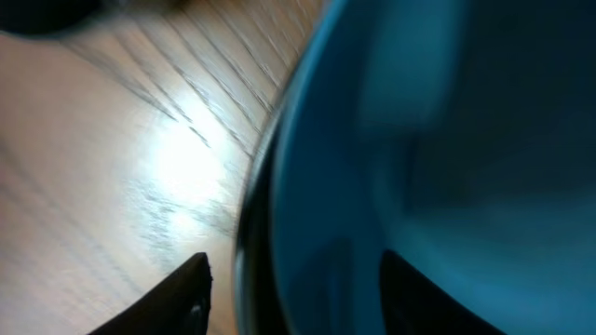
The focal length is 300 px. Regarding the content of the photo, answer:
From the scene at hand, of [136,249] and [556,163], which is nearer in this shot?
[556,163]

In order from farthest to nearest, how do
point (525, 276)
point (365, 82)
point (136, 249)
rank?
point (136, 249) → point (525, 276) → point (365, 82)

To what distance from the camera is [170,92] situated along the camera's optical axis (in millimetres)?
112

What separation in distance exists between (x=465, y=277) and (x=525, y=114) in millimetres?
65

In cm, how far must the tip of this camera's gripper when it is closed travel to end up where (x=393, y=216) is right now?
4.4

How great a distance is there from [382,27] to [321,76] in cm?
2.4

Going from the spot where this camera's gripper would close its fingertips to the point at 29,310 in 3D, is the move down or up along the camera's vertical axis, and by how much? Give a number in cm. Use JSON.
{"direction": "down", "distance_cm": 4.1}

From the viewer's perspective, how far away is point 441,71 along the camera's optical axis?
98 millimetres

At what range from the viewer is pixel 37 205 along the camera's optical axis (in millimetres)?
134

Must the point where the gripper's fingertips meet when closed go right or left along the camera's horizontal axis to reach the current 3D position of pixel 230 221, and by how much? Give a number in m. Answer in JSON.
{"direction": "left", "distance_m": 0.027}

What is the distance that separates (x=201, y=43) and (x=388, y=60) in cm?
6.4

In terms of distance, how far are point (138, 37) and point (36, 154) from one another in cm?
6.9

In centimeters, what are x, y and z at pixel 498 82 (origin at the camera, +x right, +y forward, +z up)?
(6.8, 9.9, 2.8)

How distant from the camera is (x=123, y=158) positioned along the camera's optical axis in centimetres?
12.3

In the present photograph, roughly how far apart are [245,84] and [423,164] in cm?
7.0

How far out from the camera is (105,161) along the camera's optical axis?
0.124 metres

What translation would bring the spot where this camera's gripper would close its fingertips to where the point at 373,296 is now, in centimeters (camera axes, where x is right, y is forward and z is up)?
(3.1, 2.3, -1.6)

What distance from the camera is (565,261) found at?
0.379 feet

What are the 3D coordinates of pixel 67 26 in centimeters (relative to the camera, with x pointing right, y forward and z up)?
(-5.0, 6.6, 3.1)

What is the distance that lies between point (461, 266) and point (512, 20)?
3.48 inches

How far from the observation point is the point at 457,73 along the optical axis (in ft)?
0.323

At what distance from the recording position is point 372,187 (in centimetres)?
10.8

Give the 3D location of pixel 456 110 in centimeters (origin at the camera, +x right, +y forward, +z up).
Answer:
(5.5, 10.3, 1.9)

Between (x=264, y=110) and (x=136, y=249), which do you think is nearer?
(x=264, y=110)

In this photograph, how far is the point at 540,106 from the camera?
0.101 m

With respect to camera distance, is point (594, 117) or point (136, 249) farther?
point (136, 249)

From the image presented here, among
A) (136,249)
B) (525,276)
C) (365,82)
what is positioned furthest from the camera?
(136,249)
